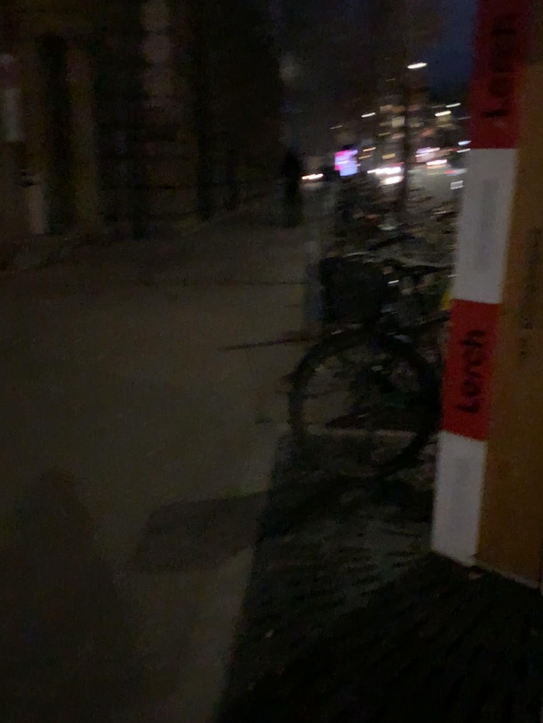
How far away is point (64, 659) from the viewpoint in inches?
80.4

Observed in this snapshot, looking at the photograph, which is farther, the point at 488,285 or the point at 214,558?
the point at 214,558

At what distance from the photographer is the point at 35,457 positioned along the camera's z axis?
3330mm

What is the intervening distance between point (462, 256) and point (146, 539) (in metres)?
1.58

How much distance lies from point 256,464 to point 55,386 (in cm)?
163

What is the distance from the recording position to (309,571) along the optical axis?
99.7 inches

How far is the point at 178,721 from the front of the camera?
184 cm

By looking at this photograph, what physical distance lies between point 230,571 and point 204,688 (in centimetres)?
57

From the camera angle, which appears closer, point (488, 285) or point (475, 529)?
point (488, 285)

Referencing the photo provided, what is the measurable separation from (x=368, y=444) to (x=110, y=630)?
165 centimetres

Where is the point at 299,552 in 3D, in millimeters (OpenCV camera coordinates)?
(107, 728, 2644)

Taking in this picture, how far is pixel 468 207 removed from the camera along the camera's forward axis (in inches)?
91.0

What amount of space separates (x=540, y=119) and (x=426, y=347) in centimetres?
133

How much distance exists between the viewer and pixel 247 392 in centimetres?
427

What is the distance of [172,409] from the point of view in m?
3.99

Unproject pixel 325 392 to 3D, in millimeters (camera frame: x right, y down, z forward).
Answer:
(334, 193, 4253)

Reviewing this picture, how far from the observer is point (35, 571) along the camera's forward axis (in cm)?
245

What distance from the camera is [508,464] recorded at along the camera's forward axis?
2414 millimetres

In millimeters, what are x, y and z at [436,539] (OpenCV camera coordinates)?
(651, 702, 2725)

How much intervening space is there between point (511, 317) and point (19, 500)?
6.89ft
